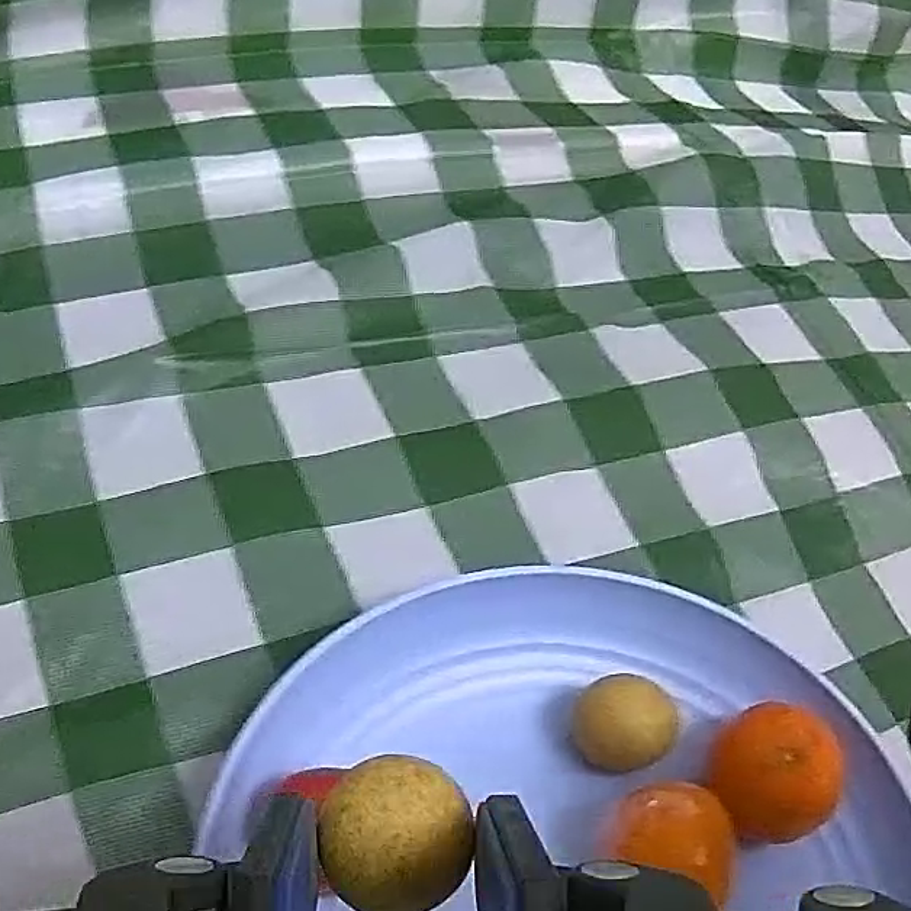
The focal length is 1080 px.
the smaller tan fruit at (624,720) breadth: 31 millimeters
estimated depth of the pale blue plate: 286 millimeters
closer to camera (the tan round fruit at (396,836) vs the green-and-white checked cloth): the tan round fruit
